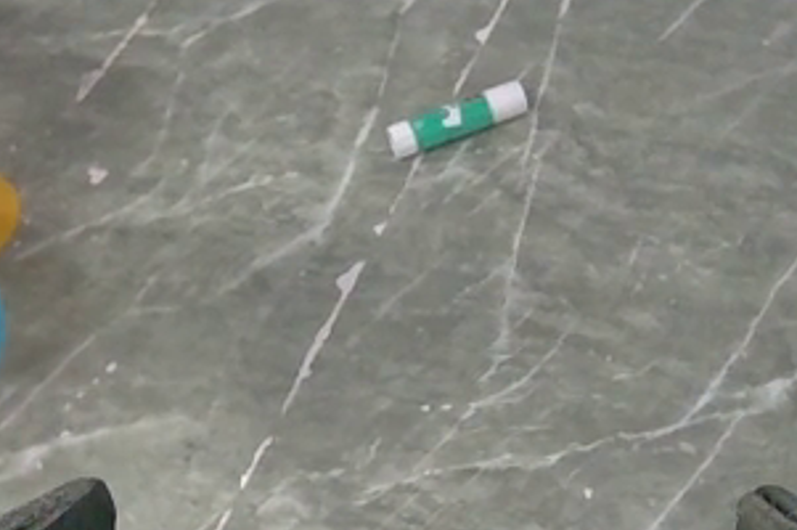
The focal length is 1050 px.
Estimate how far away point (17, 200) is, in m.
0.62
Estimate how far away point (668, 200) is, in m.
0.58
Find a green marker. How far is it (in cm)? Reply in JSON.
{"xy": [501, 104], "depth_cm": 60.3}
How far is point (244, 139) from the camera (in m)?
0.63
